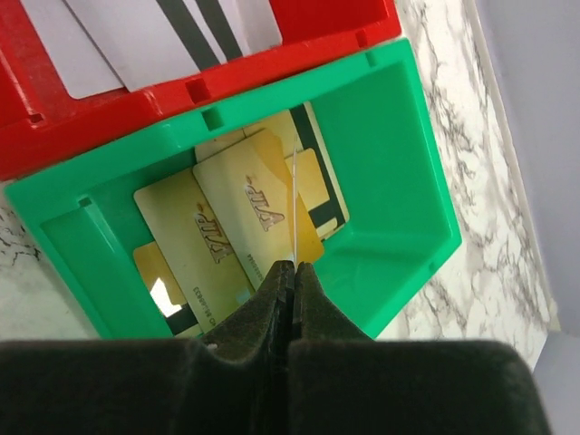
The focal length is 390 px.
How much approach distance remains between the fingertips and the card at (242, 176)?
7.3 centimetres
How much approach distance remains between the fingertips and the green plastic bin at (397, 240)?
6.6 centimetres
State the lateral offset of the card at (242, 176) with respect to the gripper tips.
3.1 centimetres left
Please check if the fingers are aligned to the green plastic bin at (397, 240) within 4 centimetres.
No
